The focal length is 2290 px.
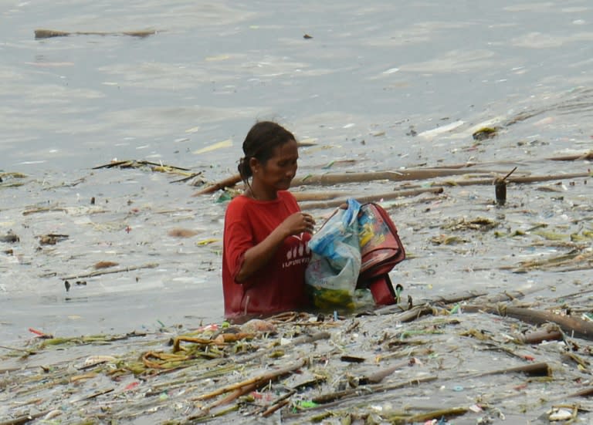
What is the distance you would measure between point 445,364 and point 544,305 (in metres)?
2.79

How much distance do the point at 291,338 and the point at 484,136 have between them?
13013 millimetres

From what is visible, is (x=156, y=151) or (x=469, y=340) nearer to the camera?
(x=469, y=340)

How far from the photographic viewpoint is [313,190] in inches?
766

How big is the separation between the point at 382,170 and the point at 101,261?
420cm

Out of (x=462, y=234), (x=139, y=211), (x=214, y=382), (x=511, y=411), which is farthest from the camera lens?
(x=139, y=211)

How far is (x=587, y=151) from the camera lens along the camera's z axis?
64.1 feet

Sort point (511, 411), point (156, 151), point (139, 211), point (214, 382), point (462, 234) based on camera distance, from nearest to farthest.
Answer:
1. point (511, 411)
2. point (214, 382)
3. point (462, 234)
4. point (139, 211)
5. point (156, 151)

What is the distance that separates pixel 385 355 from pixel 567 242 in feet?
19.1

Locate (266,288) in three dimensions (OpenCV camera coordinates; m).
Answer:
(-0.15, 0.39, 11.55)

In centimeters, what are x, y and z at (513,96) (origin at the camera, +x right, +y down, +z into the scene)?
(251, -135, 2650)

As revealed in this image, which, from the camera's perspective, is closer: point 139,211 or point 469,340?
point 469,340

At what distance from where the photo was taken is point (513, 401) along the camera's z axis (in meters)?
7.43

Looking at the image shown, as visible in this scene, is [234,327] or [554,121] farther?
[554,121]

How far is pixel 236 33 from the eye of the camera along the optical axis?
35875 mm

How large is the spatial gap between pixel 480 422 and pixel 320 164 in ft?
50.4

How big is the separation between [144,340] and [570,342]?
3.52 m

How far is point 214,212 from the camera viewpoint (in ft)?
63.2

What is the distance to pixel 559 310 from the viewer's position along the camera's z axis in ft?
33.9

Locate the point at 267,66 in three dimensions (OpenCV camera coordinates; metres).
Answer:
(-0.41, -2.06, 32.25)

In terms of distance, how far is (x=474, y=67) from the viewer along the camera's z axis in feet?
99.0

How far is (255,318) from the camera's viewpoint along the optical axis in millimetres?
11484

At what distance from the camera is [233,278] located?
1145cm
